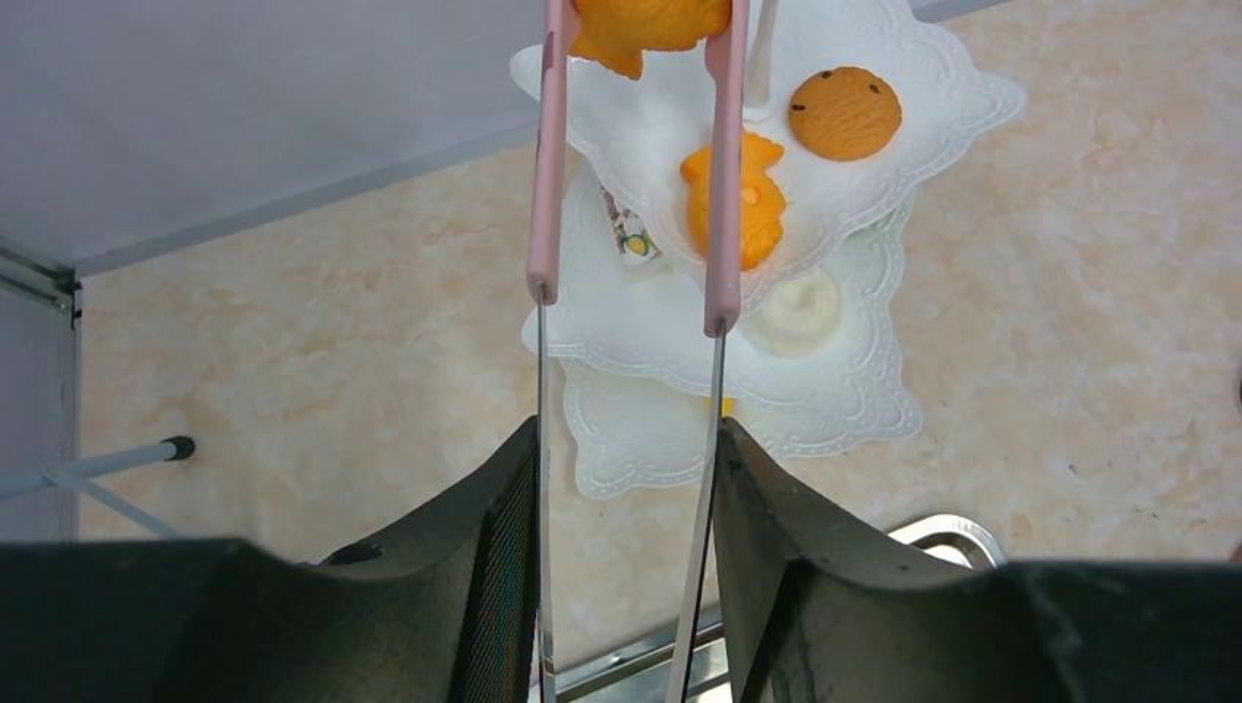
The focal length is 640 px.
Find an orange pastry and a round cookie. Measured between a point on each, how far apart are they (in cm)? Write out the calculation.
Orange pastry: at (760, 198), depth ≈ 23.1 cm
Round cookie: at (842, 106), depth ≈ 24.7 cm
Difference in the image plane ≈ 5.4 cm
Depth difference = 24.7 - 23.1 = 1.6 cm
Distance = sqrt(difference in the image plane^2 + depth difference^2) = sqrt(5.4^2 + 1.6^2) = 5.6 cm
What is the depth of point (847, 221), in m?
0.238
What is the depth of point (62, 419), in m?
0.526
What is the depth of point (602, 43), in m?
0.162
